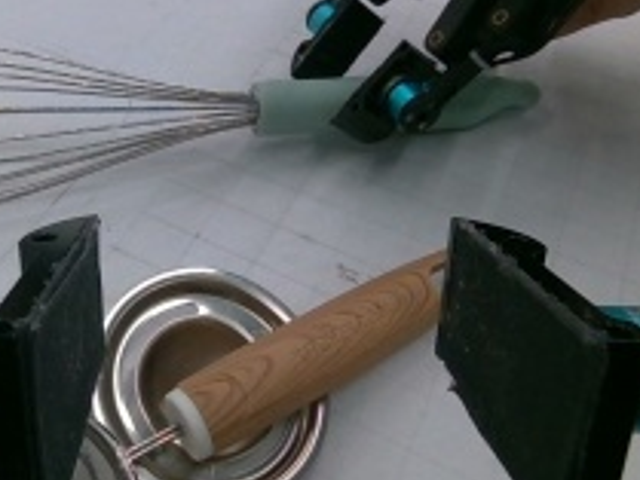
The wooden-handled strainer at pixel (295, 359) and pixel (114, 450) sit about two inches from each other.
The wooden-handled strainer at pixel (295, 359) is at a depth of seven inches.
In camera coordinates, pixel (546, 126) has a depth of twelve inches.
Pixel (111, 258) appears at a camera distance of nine inches.
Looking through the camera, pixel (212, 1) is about thirteen inches away.
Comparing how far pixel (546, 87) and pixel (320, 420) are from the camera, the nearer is pixel (320, 420).
